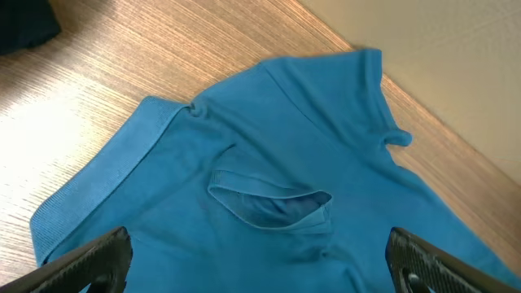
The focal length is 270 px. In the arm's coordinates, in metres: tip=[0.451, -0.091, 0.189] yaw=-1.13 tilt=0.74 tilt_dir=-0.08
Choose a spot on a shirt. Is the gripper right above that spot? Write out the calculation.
Shirt: at (269, 129)
Where the gripper would land: (181, 209)
Gap right in the image ≈ 0.100 m
Gap up in the image ≈ 0.093 m
Image right, in the arm's axes = (cos(yaw), sin(yaw)) = (cos(-1.13), sin(-1.13)) = (0.427, -0.904)
Image up, in the arm's axes = (-sin(yaw), cos(yaw)) = (0.904, 0.427)
Move = gap right * image right + gap up * image up = 0.100 * (0.427, -0.904) + 0.093 * (0.904, 0.427) = (0.127, -0.051) m
Target = tip + move = (0.451, -0.091) + (0.127, -0.051) = (0.578, -0.142) m
Distance to move = sqrt(0.127^2 + (-0.051)^2) = 0.137 m
Lined up (within 0.02 m)? 0.137 >= 0.02, so no
